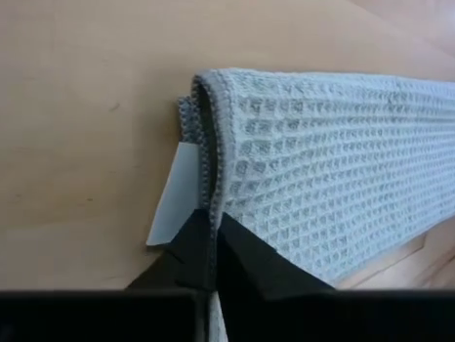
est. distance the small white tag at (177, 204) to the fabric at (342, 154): 9.6 cm
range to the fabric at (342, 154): 15.5 cm
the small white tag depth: 10.8 cm
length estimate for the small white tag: 3.6 cm
